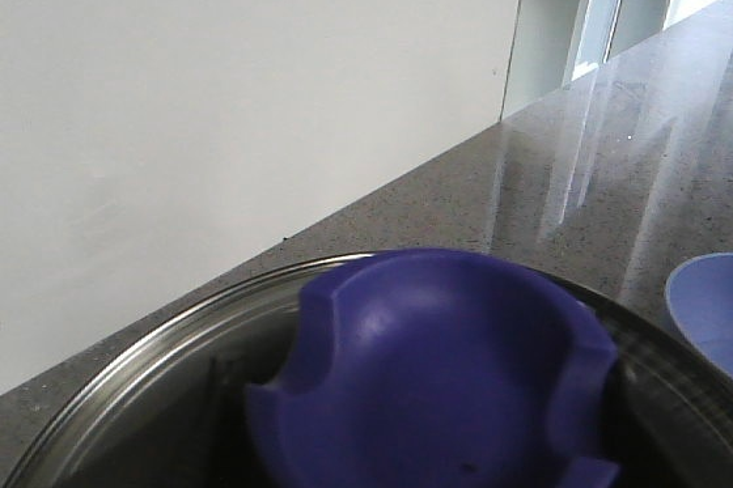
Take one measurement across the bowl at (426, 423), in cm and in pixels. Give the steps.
Actual span ~ 5.3 cm
Opposite edges: (246, 404), (600, 404)
Span in the image = 600 - 246 = 354 px
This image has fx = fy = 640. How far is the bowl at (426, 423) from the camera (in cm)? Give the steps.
Depth = focal length * actual span / span in the image = 640 * 5.3 / 354 = 9.6 cm
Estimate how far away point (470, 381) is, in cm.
10.6
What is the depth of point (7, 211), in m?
0.303
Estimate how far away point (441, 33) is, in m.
0.557
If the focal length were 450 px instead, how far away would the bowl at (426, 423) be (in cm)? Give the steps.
Depth = focal length * actual span / span in the image = 450 * 5.3 / 354 = 6.7 cm
